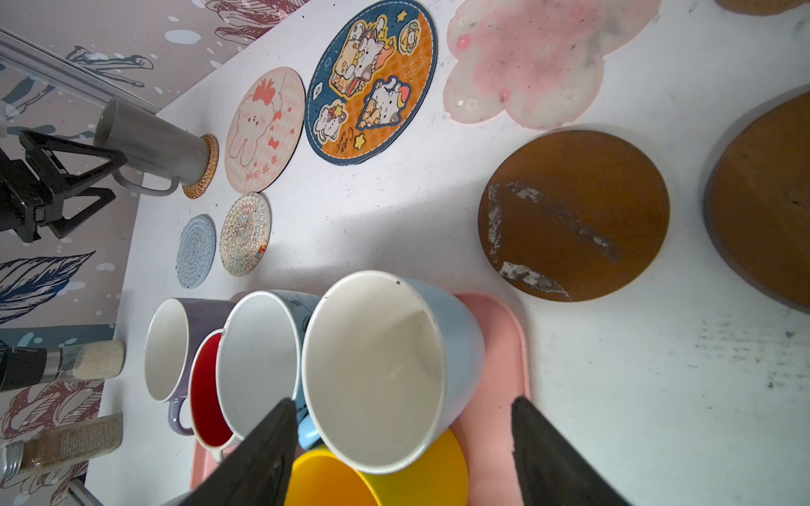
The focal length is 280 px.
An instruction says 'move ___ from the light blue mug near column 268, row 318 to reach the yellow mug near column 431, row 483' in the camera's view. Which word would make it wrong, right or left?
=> left
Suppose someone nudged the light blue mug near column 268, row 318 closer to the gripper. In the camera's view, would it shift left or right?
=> right
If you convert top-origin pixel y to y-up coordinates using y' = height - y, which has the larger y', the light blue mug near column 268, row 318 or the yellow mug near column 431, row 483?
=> the light blue mug
